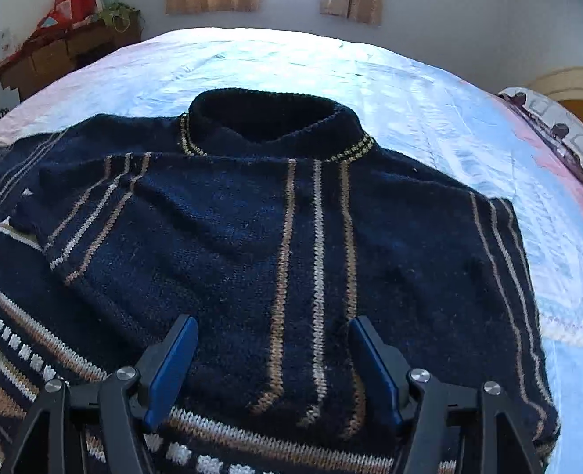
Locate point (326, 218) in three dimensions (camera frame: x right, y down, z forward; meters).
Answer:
(0.020, -0.010, 0.156)

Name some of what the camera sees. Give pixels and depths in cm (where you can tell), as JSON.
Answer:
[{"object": "chair", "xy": [580, 87]}, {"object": "small navy knitted sweater", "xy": [234, 228], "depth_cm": 14.2}, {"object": "pillow", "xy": [553, 127]}]

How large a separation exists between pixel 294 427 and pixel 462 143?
0.380m

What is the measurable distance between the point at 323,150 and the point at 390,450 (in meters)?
0.184

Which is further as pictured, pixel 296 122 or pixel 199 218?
pixel 296 122

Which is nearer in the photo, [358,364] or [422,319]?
[358,364]

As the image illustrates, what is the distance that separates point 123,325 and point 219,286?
1.95 inches

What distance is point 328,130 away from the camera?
183 millimetres

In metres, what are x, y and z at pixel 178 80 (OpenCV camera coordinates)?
(-0.172, -0.250, 0.346)

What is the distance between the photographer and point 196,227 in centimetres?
13.9

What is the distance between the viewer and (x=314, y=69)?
419mm

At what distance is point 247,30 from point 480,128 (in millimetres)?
852

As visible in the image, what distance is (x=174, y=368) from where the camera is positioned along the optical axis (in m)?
0.078

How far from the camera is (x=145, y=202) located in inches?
6.02

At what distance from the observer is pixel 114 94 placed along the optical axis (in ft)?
1.034

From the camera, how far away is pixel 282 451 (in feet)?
0.260

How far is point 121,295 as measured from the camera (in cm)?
10.8

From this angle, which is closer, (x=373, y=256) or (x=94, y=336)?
(x=94, y=336)
